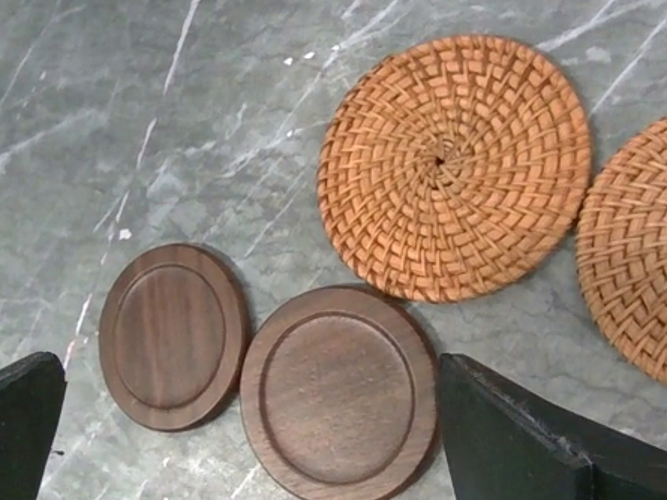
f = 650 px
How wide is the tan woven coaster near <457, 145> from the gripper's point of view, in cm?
10.6 centimeters
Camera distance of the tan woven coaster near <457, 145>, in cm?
25.2 centimeters
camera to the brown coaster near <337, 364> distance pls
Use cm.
26.6 centimeters
